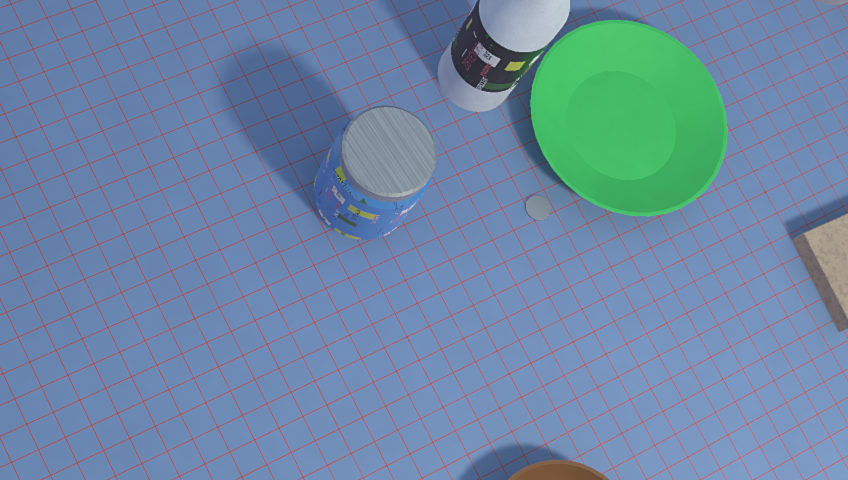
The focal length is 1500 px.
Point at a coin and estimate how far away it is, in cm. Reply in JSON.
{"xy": [537, 207], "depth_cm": 115.1}
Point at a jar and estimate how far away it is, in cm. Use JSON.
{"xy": [375, 172], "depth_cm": 101.9}
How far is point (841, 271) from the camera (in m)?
1.178
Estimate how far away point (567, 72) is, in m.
1.182
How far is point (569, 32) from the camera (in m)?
1.178
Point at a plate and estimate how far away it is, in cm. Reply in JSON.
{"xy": [629, 118], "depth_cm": 119.1}
